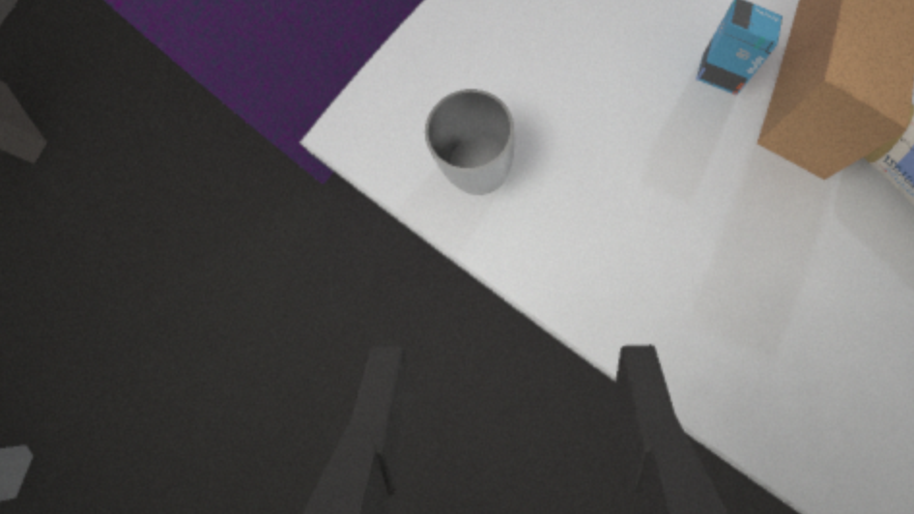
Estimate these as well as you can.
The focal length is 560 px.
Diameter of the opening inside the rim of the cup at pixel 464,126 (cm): 4 cm
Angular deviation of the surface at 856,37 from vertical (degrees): 90 degrees
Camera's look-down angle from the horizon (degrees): 79 degrees
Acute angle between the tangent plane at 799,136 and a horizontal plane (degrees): 90 degrees
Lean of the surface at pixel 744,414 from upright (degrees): 90 degrees
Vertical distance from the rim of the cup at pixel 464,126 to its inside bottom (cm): 6 cm
